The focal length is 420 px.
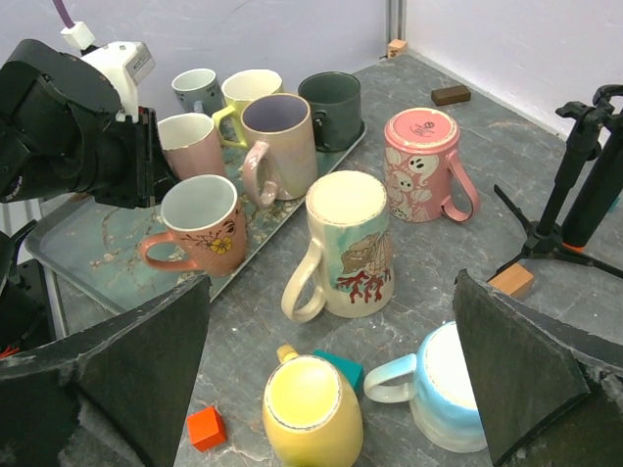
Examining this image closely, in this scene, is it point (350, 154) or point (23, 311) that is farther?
point (350, 154)

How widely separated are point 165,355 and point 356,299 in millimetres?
334

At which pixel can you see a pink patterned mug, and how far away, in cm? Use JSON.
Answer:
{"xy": [422, 151], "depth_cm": 45.4}

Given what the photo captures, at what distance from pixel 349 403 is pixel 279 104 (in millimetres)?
375

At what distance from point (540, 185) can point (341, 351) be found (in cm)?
35.4

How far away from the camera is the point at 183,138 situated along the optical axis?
544 millimetres

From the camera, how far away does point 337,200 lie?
38.3cm

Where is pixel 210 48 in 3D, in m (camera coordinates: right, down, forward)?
(-0.169, -0.312, 0.722)

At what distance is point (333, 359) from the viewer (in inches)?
15.77

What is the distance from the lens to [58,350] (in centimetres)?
8.5

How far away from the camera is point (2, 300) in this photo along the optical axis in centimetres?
44.8

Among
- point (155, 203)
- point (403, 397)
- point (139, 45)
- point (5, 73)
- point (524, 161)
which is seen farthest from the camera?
point (524, 161)

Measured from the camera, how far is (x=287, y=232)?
55.1 centimetres

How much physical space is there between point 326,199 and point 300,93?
0.283m

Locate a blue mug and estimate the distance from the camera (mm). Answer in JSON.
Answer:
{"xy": [437, 396], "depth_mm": 308}

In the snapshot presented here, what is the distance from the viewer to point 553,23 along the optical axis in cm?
57.4

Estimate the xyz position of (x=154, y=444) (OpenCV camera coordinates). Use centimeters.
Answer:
(-3.8, 5.1, 10.4)

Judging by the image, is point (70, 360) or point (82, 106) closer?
point (70, 360)

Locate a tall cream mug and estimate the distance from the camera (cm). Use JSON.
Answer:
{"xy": [349, 244], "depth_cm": 37.6}

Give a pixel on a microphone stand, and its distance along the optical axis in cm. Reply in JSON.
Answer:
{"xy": [608, 165], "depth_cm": 39.3}

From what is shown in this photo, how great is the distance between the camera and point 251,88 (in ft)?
1.909

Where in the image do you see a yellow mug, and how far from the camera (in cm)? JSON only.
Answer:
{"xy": [314, 410], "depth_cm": 29.7}
